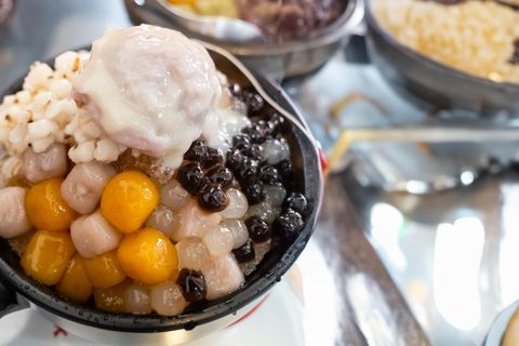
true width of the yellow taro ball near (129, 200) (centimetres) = 2.4
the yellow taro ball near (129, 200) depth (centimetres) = 25.1
